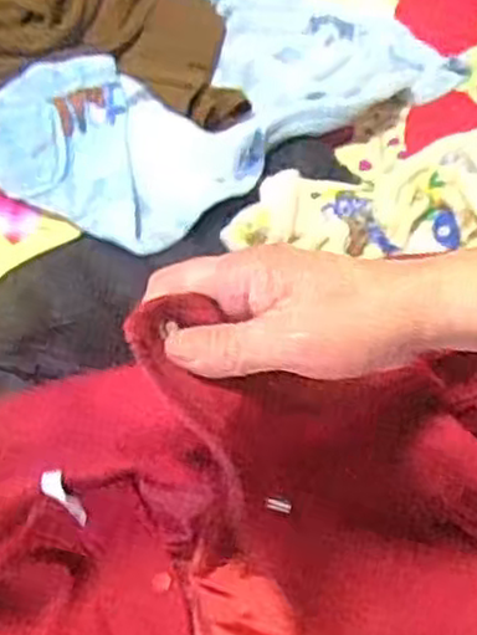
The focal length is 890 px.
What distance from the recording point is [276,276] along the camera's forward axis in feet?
1.281

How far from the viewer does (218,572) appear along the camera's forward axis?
63.2cm

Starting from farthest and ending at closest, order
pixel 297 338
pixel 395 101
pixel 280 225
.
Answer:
pixel 395 101 → pixel 280 225 → pixel 297 338

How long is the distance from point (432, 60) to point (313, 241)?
0.959 feet

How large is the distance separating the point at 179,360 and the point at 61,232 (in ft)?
1.824

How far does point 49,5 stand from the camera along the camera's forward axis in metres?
0.991

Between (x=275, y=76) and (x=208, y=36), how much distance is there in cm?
8.8

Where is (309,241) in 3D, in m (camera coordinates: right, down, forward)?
(0.071, -0.074, 0.882)

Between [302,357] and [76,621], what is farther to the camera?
[76,621]

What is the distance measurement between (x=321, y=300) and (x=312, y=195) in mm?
525

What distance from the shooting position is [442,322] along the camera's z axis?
1.270 feet

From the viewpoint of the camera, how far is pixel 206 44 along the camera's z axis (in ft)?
3.275

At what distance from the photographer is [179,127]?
92.4cm

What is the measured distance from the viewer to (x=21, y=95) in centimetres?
93.6

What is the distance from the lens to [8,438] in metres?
0.527

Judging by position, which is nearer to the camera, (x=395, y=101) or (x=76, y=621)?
(x=76, y=621)

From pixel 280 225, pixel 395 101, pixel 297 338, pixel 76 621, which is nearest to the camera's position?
pixel 297 338

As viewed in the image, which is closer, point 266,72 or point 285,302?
point 285,302

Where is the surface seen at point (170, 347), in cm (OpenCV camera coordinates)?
(-3.0, 1.4, 39.8)

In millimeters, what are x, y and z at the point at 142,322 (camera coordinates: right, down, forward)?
(-40, 2, 374)

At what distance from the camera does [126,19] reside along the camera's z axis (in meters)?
1.015

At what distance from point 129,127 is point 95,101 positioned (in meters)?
0.050

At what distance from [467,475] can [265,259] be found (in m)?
0.346
